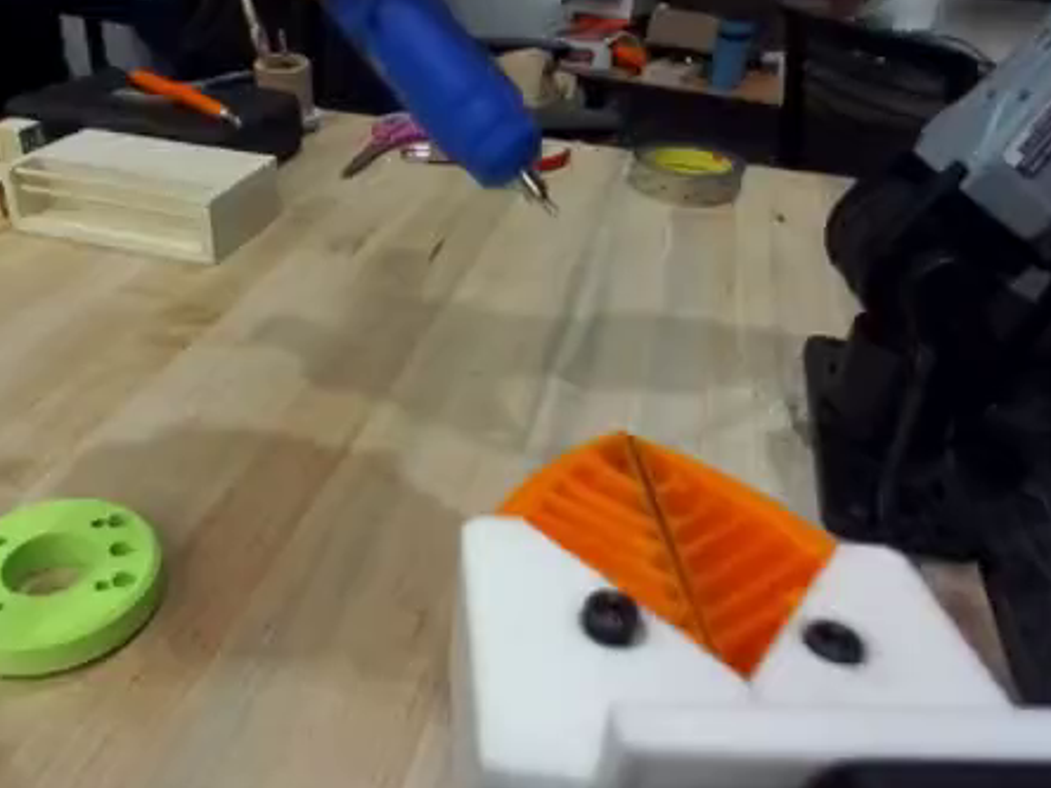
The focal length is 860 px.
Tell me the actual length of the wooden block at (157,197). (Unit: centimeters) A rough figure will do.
21
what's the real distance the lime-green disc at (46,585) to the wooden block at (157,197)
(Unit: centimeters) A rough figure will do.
36
